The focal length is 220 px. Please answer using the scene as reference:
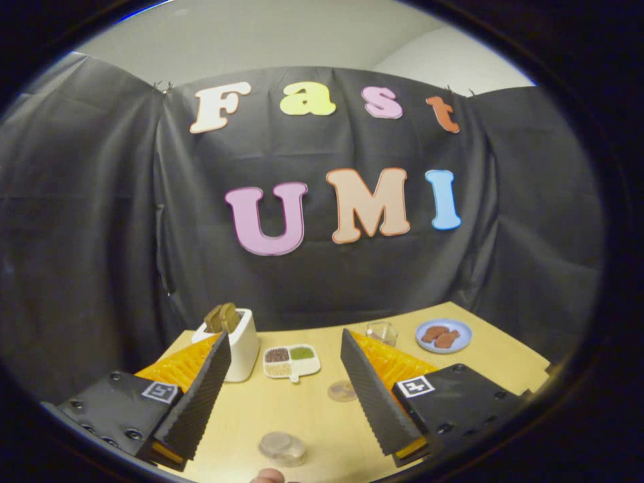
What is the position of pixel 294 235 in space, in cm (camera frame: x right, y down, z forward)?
(-10.4, -2.8, 82.4)

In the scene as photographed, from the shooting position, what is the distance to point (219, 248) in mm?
775

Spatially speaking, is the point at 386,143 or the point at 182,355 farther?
the point at 386,143

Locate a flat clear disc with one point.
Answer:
[343,391]

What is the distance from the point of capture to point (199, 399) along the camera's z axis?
0.198ft

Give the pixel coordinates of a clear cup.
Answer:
(382, 331)

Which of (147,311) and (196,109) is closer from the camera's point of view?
(147,311)

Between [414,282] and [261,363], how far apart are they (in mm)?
745

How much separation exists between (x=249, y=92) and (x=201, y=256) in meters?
0.857

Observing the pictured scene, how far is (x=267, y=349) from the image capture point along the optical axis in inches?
22.83

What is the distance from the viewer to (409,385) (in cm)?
6.7

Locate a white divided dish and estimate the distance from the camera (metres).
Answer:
(291, 360), 0.520 metres

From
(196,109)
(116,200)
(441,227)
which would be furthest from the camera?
(441,227)

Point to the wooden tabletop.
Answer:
(316, 416)

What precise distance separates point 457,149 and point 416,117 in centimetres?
31.1

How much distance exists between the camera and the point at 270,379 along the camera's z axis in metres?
0.448

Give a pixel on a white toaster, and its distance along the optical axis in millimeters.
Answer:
[235,342], 421 millimeters

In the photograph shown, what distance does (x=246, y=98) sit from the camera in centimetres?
72.6

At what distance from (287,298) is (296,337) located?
215 millimetres

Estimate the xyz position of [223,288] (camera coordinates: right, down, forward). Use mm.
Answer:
(-387, 215, 789)

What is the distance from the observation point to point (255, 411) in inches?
12.74

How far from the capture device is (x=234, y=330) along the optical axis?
0.477m
